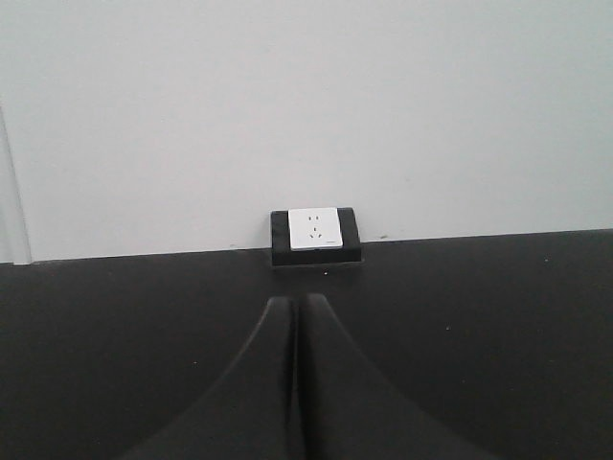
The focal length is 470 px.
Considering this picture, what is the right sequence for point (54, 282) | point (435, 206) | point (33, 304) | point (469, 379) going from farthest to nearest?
point (435, 206) > point (54, 282) > point (33, 304) > point (469, 379)

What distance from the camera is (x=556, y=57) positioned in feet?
2.562

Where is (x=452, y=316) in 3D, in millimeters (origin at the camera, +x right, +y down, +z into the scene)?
(192, 133, 582)

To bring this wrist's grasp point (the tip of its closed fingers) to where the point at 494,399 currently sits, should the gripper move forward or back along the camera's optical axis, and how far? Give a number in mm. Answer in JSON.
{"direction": "forward", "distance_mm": 313}

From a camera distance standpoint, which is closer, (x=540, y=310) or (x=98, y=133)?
(x=540, y=310)

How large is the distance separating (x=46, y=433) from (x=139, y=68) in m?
0.534

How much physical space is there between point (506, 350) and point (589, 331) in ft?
0.373

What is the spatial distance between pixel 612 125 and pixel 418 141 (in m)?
0.340

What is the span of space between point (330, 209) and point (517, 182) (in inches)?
13.28

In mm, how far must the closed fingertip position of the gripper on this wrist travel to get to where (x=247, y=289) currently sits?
566

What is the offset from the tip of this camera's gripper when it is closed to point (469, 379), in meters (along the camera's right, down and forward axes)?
(0.168, 0.136, 0.340)

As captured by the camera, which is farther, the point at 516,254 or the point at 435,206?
the point at 435,206

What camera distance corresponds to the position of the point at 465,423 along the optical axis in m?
0.404

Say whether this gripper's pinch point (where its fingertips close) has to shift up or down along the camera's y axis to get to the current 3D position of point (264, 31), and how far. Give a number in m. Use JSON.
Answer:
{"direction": "up", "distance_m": 0.307}

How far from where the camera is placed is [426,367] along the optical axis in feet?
1.583

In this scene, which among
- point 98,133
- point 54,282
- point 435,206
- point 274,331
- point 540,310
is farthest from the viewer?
point 435,206

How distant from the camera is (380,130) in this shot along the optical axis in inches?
31.61

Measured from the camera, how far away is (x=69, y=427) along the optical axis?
0.412 m

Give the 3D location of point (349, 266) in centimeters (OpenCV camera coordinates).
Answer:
(8.4, 9.3, 74.5)

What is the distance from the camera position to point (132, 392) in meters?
0.456

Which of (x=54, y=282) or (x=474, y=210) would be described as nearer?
(x=54, y=282)

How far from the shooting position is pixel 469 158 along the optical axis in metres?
0.827

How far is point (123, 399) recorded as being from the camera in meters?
0.446

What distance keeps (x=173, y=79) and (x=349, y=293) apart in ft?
1.416

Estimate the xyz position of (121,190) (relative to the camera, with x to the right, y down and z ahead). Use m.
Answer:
(-0.297, -0.031, 0.801)

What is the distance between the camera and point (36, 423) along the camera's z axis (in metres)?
0.419

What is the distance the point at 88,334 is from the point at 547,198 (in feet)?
2.548
